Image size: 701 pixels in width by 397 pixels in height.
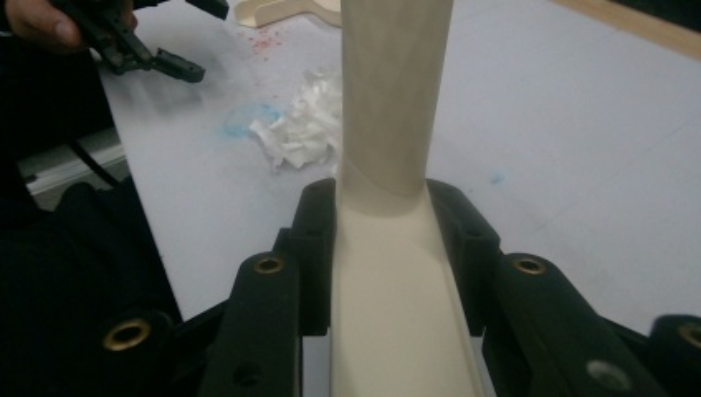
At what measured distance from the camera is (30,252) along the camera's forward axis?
0.262 meters

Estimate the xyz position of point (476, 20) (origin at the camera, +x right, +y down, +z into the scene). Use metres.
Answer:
(0.146, -0.204, 0.410)

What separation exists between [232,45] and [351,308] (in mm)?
399

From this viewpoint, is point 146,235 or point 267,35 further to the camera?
point 267,35

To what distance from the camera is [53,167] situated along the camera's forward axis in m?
1.197

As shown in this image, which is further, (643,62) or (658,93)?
(643,62)

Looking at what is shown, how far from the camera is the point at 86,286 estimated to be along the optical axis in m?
0.250

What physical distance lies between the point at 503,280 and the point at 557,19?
0.452 m

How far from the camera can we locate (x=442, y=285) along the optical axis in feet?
0.263

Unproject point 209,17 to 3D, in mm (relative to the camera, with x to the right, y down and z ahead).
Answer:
(-175, -225, 444)

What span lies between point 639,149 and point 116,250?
16.23 inches

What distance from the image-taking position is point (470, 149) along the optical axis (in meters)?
0.283

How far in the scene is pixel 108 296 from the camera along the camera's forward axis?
0.253 meters

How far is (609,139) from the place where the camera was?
11.14 inches

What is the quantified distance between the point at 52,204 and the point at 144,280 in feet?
3.768

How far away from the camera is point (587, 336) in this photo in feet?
0.177

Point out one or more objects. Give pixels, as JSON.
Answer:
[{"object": "cream handle", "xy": [395, 100]}]

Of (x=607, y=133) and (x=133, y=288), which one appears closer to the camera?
(x=133, y=288)
